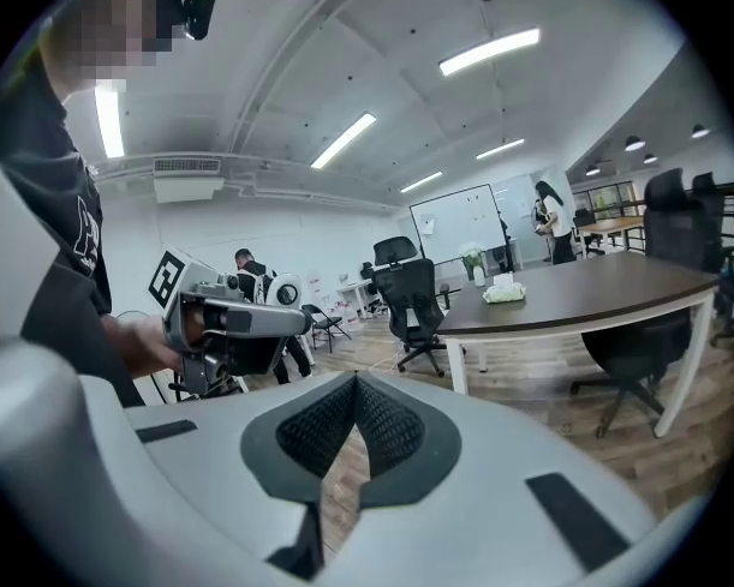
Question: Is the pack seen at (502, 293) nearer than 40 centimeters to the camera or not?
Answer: no

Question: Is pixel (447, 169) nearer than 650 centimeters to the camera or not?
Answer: yes

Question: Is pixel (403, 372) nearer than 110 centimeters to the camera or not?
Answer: no

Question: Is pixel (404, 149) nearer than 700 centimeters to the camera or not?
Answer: yes

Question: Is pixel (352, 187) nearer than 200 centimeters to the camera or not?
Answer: no

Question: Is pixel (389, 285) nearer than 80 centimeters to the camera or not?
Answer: no

